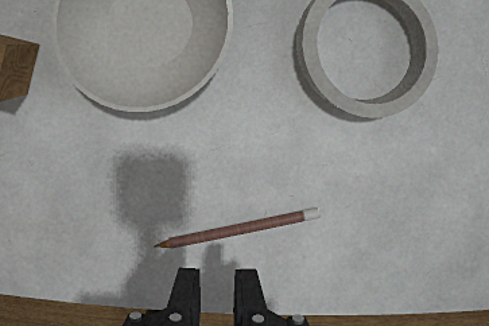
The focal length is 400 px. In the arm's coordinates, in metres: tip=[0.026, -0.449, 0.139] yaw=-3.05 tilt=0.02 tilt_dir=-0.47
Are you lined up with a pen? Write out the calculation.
Pen: at (240, 228)
Spot straight below the gripper: (221, 202)
Offset right in the image ≈ 0.015 m
Offset up in the image ≈ -0.016 m
Image right, in the arm's axes = (cos(yaw), sin(yaw)) = (cos(-3.05), sin(-3.05)) = (-0.996, -0.091)
Image up, in the arm's axes = (-sin(yaw), cos(yaw)) = (0.091, -0.996)
Move = offset right × image right + offset up × image up = 0.015 × (-0.996, -0.091) + (-0.016) × (0.091, -0.996) = (-0.016, 0.015) m
Target = tip + move = (0.026, -0.449) + (-0.016, 0.015) = (0.010, -0.434) m
Distance to move = √((-0.016)² + 0.015²) = 0.022 m
Lined up (within 0.02 m)? 0.022 ≥ 0.02, so no
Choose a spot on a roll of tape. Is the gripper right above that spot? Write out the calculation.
Roll of tape: at (418, 37)
Spot straight below the gripper: (221, 202)
Offset right in the image ≈ 0.130 m
Offset up in the image ≈ 0.131 m
Image right, in the arm's axes = (cos(yaw), sin(yaw)) = (cos(-3.05), sin(-3.05)) = (-0.996, -0.091)
Image up, in the arm's axes = (-sin(yaw), cos(yaw)) = (0.091, -0.996)
Move = offset right × image right + offset up × image up = 0.130 × (-0.996, -0.091) + 0.131 × (0.091, -0.996) = (-0.118, -0.142) m
Target = tip + move = (0.026, -0.449) + (-0.118, -0.142) = (-0.092, -0.591) m
Distance to move = √((-0.118)² + (-0.142)²) = 0.185 m
Lined up (within 0.02 m)? 0.185 ≥ 0.02, so no
